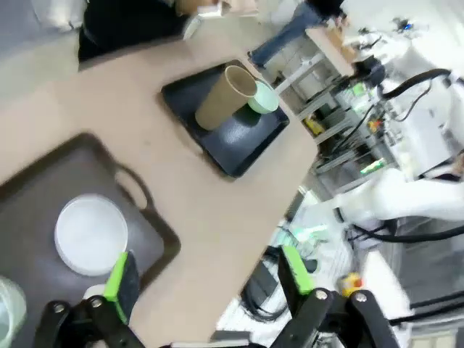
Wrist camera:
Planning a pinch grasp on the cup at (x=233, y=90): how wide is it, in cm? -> About 7.4 centimeters
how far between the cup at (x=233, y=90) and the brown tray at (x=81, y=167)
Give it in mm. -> About 332 millimeters
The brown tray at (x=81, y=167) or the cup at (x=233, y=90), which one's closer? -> The brown tray
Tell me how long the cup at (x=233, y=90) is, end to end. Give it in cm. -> About 17.1 centimeters
